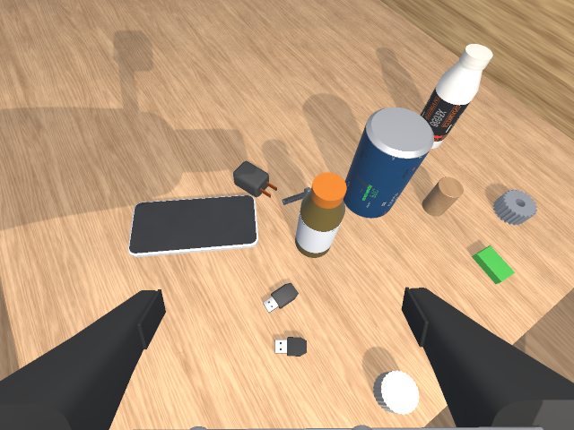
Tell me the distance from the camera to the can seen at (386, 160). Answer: 29.3 centimetres
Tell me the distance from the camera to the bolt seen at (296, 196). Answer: 38.5 centimetres
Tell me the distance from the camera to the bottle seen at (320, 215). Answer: 28.2 centimetres
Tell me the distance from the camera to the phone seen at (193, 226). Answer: 36.0 centimetres
